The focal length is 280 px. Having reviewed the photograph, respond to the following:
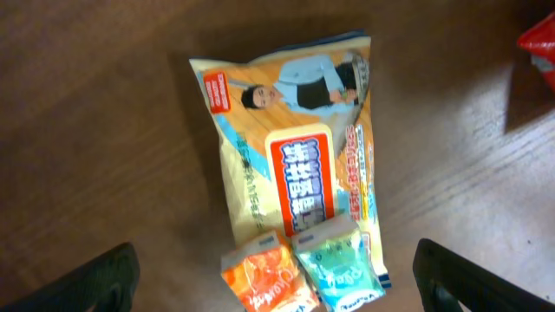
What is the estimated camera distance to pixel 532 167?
0.270 metres

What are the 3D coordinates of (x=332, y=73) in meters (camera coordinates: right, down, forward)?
(0.039, -0.059, 0.201)

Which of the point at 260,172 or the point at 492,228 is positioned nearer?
the point at 260,172

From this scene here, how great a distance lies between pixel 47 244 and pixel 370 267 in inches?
10.86

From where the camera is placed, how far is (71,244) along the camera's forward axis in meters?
0.246

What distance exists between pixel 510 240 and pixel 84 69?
424mm

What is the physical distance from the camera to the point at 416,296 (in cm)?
28.9

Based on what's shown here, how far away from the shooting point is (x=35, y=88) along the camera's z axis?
21.8cm

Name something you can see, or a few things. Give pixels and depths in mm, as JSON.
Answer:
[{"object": "yellow packet", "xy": [286, 130], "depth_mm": 205}, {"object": "orange sachet", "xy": [264, 277], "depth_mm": 214}, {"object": "teal sachet", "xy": [342, 269], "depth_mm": 211}]

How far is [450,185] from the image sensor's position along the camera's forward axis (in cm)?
26.6

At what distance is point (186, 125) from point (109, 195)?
3.58 inches

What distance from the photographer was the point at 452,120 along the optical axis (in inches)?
9.97

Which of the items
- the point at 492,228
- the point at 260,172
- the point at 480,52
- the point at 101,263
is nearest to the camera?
the point at 101,263

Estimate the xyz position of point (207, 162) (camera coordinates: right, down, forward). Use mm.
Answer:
(-61, 5, 242)

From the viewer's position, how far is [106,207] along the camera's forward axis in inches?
9.53

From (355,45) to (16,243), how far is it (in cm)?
32.6

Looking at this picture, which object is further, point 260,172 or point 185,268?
point 185,268

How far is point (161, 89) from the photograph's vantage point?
22.7 cm
